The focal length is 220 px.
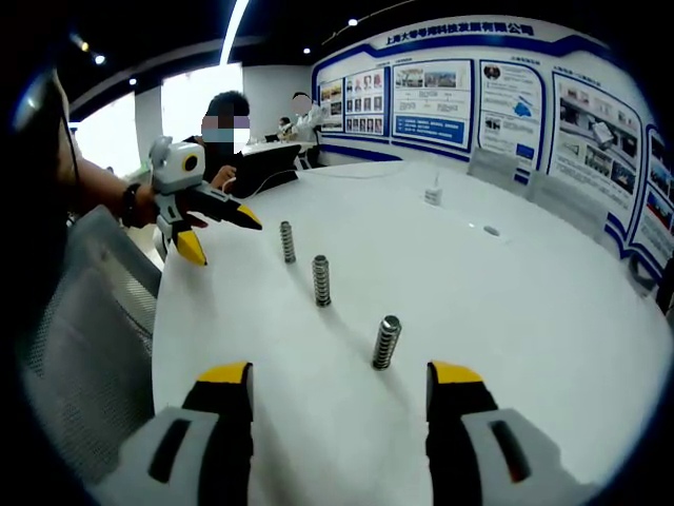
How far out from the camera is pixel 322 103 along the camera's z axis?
136.30 inches

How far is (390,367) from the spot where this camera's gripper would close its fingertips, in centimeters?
6.8

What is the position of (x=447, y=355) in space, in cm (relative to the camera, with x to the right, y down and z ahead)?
(10.0, 8.9, 17.7)

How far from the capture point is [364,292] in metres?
0.253

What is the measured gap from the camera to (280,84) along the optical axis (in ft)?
10.537

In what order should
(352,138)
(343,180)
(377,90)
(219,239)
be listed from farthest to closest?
(352,138)
(377,90)
(343,180)
(219,239)

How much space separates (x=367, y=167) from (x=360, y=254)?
664 mm

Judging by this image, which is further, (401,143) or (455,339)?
(401,143)

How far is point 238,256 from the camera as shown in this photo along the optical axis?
31.7 centimetres

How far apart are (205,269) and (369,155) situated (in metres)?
3.212

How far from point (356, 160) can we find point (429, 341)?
3549 mm

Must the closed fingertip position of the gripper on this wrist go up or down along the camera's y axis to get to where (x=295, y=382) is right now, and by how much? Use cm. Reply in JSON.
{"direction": "down", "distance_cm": 3.9}

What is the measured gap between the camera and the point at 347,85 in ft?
9.020

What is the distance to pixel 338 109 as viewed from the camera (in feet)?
10.374

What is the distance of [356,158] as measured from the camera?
3.293m

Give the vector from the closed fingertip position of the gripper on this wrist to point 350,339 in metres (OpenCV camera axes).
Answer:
(0.005, 0.013, 0.074)

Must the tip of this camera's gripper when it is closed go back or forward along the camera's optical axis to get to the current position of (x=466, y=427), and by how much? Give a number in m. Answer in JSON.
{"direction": "back", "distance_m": 0.081}

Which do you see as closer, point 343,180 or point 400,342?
point 400,342

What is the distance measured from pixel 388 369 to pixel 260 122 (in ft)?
14.892

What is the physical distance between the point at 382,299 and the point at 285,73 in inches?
190.96

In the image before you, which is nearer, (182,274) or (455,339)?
(455,339)

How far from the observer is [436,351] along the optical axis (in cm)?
18.2

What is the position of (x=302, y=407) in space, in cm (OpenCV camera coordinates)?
(-2.9, 11.3, 14.3)

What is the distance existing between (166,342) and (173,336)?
11 millimetres

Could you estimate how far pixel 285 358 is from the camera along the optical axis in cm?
18.0

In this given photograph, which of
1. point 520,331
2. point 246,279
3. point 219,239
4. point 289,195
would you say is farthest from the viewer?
point 289,195

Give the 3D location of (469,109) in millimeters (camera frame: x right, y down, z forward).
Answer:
(1243, -1463, 1500)
